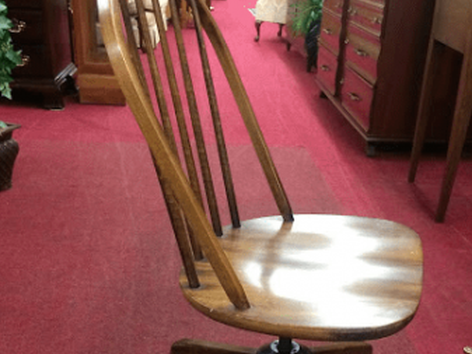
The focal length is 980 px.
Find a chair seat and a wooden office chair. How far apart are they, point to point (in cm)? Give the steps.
Chair seat: pixel (318, 279), depth ≈ 165.6 cm
Wooden office chair: pixel (258, 262), depth ≈ 171.5 cm
Offset in the image plane ≈ 10.6 cm
Depth offset = 171.5 - 165.6 = 5.9 cm
Straight-line distance = sqrt(offset in the image plane^2 + depth offset^2) = sqrt(10.6^2 + 5.9^2) = 12.1 cm
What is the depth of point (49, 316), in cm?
230.4
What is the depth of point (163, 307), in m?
2.384
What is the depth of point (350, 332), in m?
1.503
